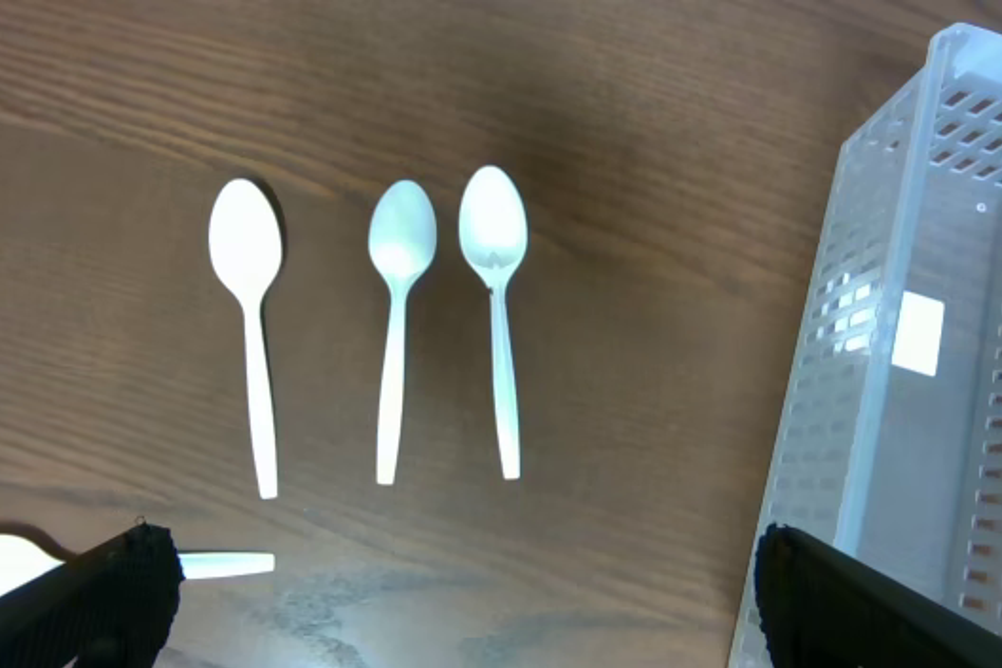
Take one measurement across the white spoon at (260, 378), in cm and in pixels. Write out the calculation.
Real size: about 17.1 cm
Endpoints: (238, 179), (273, 496)
Size in pixels = sqrt((273 - 238)^2 + (496 - 179)^2) = 319 px
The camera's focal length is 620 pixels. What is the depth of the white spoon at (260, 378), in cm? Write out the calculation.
Depth = focal length * real size / size in pixels = 620 * 17.1 / 319 = 33.2 cm
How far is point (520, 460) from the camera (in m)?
0.326
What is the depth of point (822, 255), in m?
0.349
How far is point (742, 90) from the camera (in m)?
0.377
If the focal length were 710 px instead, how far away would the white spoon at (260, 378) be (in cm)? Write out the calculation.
Depth = focal length * real size / size in pixels = 710 * 17.1 / 319 = 38.1 cm
